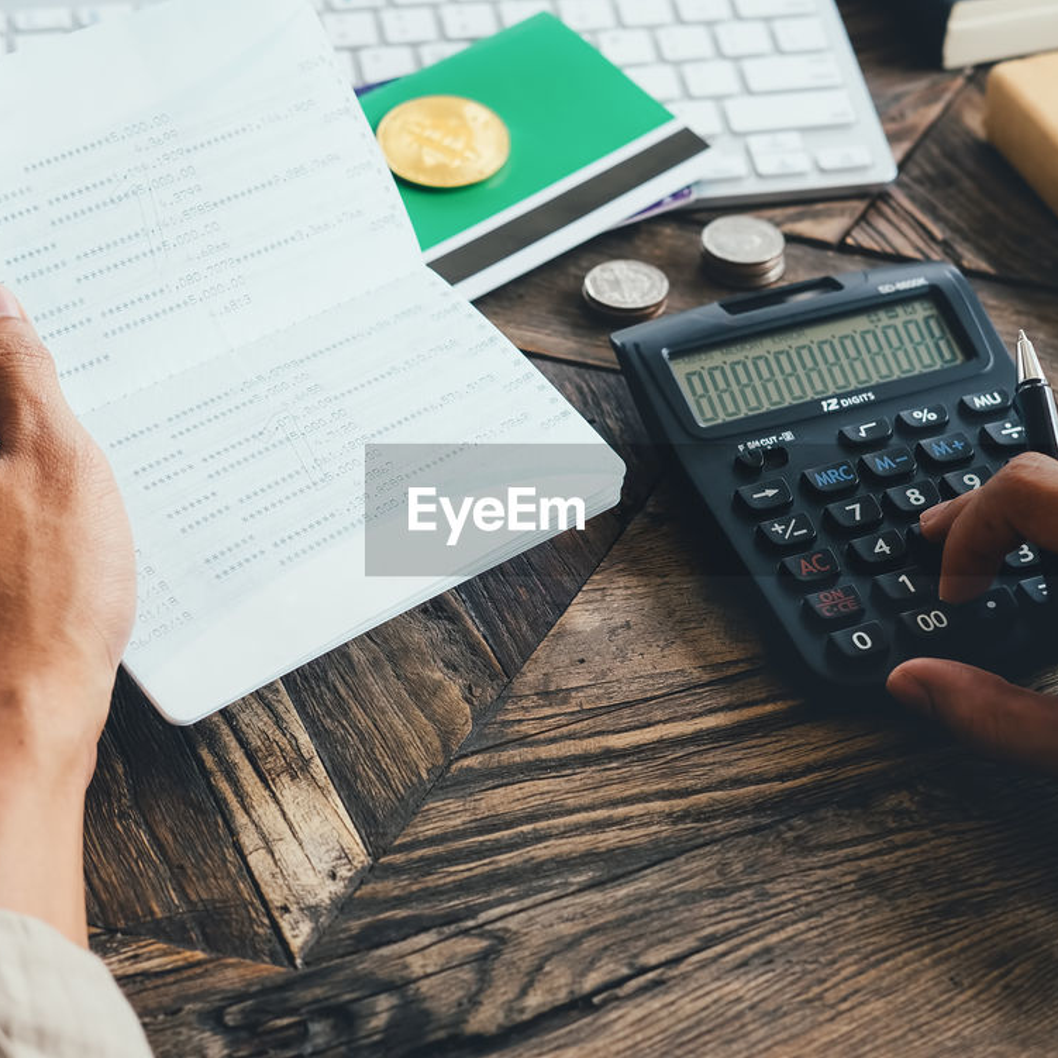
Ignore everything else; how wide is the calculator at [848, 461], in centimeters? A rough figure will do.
12
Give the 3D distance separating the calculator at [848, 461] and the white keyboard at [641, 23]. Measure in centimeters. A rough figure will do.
21
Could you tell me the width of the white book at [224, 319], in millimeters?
144
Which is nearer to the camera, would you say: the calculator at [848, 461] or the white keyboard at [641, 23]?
calculator
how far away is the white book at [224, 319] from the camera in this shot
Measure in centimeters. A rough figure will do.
51
